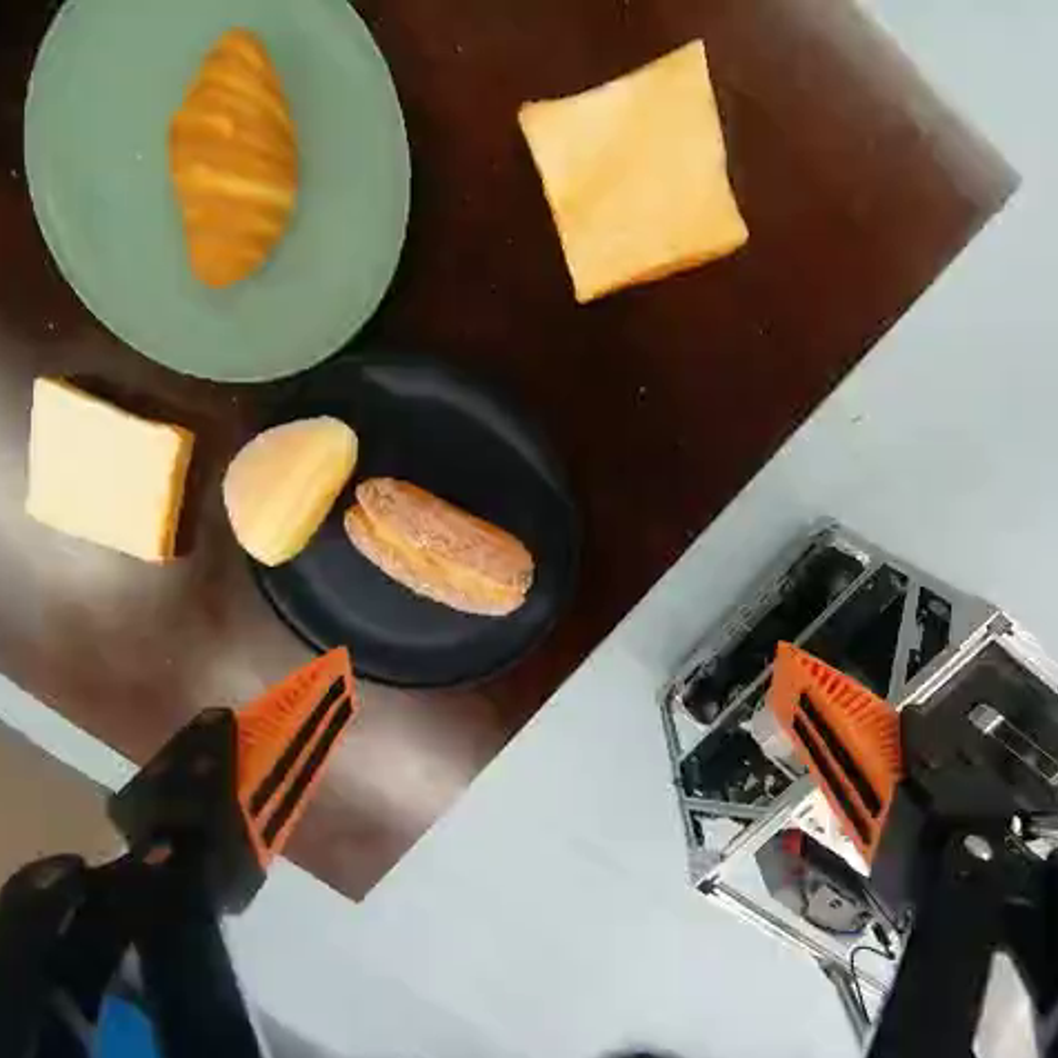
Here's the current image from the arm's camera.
Looking at the croissant at column 232, row 167, how wide is it? Report lengths in cm.
Answer:
I'd estimate 8.2 cm.
I want to know how far the croissant at column 232, row 167 is from the camera. Report lengths in cm.
Answer:
Approximately 32.6 cm.
Work out how far the green plate at column 85, row 121 is from the camera's viewpoint. Report lengths in cm.
Answer:
Estimated at 33.3 cm.
